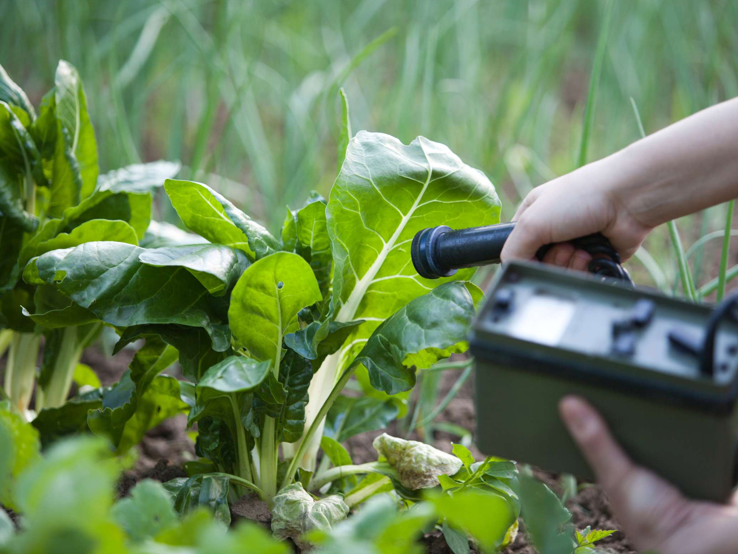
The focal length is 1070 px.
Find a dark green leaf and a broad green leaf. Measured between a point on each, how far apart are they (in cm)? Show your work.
Dark green leaf: at (130, 287), depth ≈ 91.6 cm
Broad green leaf: at (393, 220), depth ≈ 98.2 cm
Gap in the image plane ≈ 23.2 cm
Depth gap = 98.2 − 91.6 = 6.6 cm
Total distance = √(gap in the image plane² + depth gap²) = √(23.2² + 6.6²) = 24.1 cm
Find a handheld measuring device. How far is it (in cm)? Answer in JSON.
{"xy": [607, 362], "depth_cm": 74.7}
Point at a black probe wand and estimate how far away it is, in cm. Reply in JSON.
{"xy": [490, 246], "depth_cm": 92.2}
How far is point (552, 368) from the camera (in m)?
0.760
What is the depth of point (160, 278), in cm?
92.8
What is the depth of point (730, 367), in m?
0.743
